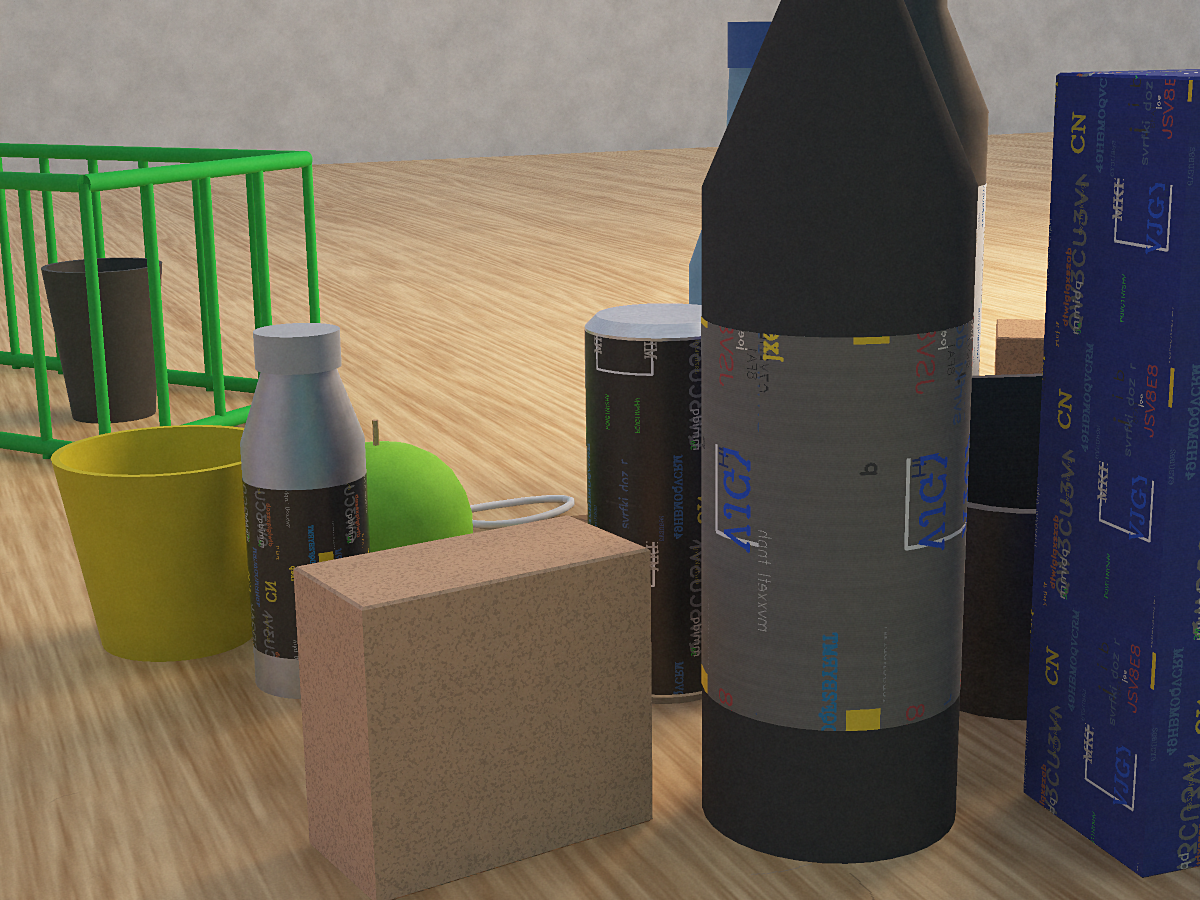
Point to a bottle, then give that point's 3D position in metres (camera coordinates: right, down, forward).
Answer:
(297, 485), at (-0.104, 0.012, 0.598)

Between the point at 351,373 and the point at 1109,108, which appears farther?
the point at 351,373

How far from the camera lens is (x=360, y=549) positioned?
2.024 ft

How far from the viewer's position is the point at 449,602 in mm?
464

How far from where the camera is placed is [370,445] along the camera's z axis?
69.5 cm

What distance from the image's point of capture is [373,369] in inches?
47.92

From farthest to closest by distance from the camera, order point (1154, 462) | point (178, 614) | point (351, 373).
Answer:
point (351, 373) → point (178, 614) → point (1154, 462)

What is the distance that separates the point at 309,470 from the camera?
598 mm

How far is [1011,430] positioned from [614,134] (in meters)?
2.606

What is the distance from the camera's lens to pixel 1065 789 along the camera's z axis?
0.509 metres

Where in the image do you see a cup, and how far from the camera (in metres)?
(118, 336), 1.045 metres

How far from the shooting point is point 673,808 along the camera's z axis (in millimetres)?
526

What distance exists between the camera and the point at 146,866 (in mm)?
494

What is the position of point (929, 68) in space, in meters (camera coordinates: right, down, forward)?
(0.088, -0.102, 0.467)

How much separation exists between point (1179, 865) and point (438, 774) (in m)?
0.206

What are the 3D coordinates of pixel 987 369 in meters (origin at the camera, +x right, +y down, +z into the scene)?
(0.264, -0.055, 1.184)

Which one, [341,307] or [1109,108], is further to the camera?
[341,307]

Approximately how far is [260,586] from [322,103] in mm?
2604

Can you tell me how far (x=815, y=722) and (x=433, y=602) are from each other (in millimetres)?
111
